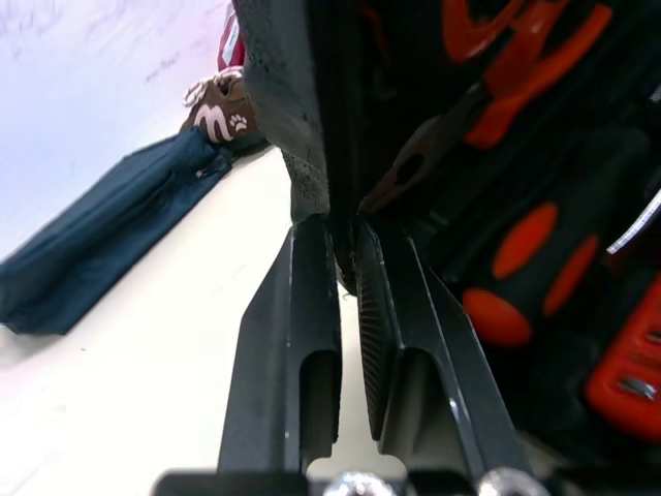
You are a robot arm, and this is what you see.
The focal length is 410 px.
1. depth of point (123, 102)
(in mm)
556mm.
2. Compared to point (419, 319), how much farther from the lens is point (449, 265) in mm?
33mm.
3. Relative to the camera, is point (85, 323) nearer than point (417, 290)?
Nope.
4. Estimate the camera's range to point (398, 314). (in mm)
62mm.
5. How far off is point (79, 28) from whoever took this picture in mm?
522mm.
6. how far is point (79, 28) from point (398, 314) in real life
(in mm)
642mm.
